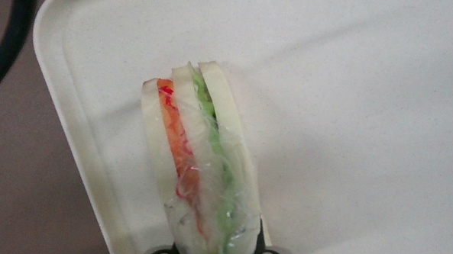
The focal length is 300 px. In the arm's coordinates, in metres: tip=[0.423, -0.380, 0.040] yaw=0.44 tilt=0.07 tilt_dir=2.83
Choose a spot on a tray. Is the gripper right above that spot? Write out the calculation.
Tray: pixel (367, 104)
Where the gripper would land: (224, 232)
Offset right in the image: about 0.087 m
Offset up in the image: about 0.070 m
Image right, in the arm's axes = (cos(yaw), sin(yaw)) = (cos(0.44), sin(0.44)) = (0.905, 0.426)
Image up, in the arm's axes = (-sin(yaw), cos(yaw)) = (-0.426, 0.905)
Move = offset right * image right + offset up * image up = 0.087 * (0.905, 0.426) + 0.070 * (-0.426, 0.905) = (0.049, 0.100) m
Target = tip + move = (0.423, -0.380) + (0.049, 0.100) = (0.472, -0.280) m
Length of the move = sqrt(0.049^2 + 0.100^2) = 0.111 m
Lined up (within 0.02 m)? 0.111 >= 0.02, so no
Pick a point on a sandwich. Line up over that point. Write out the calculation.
Sandwich: pixel (201, 172)
Where the gripper would land: (224, 232)
Offset right in the image: about -0.005 m
Offset up in the image: about 0.041 m
Image right, in the arm's axes = (cos(yaw), sin(yaw)) = (cos(0.44), sin(0.44)) = (0.905, 0.426)
Image up, in the arm's axes = (-sin(yaw), cos(yaw)) = (-0.426, 0.905)
Move = offset right * image right + offset up * image up = -0.005 * (0.905, 0.426) + 0.041 * (-0.426, 0.905) = (-0.022, 0.035) m
Target = tip + move = (0.423, -0.380) + (-0.022, 0.035) = (0.401, -0.345) m
Length of the move = sqrt((-0.022)^2 + 0.035^2) = 0.041 m
Lined up before moving (within 0.02 m)? 0.041 >= 0.02, so no
